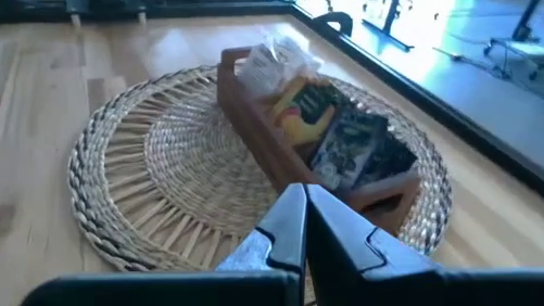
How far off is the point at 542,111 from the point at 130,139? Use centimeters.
Looks like 295.1cm.
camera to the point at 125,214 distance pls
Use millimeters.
285mm from the camera.
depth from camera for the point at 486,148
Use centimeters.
The camera is 40.6cm from the point at 486,148.
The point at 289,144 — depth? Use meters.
Maybe 0.297m.
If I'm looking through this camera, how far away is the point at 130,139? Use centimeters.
Around 35.6cm.
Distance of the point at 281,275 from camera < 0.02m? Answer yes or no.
no
